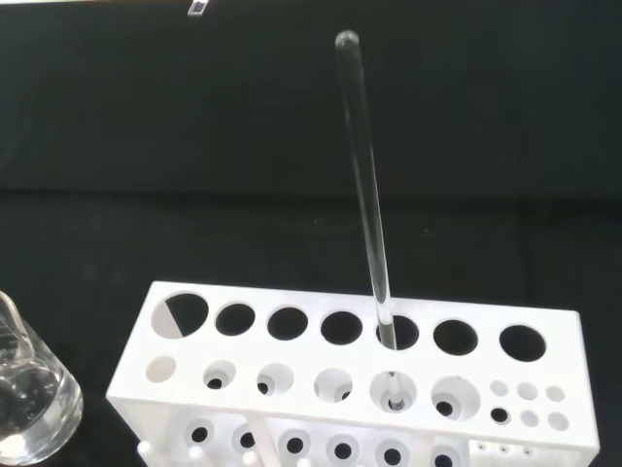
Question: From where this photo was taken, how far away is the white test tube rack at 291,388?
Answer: 28.5 centimeters

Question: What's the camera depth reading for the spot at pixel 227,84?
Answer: 60.7 centimeters

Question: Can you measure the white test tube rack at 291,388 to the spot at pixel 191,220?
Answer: 23.5 centimeters

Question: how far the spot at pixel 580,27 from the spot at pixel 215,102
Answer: 38.0 centimeters

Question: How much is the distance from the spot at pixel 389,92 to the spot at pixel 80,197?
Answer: 29.8 centimeters

